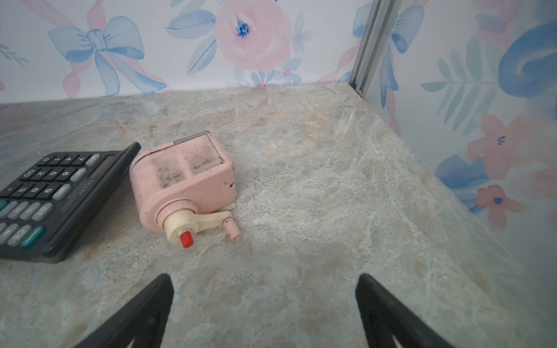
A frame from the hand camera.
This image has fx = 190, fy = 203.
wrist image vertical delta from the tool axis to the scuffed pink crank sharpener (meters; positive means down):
-0.008
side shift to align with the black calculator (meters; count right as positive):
-0.207
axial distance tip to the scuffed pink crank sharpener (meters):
0.084
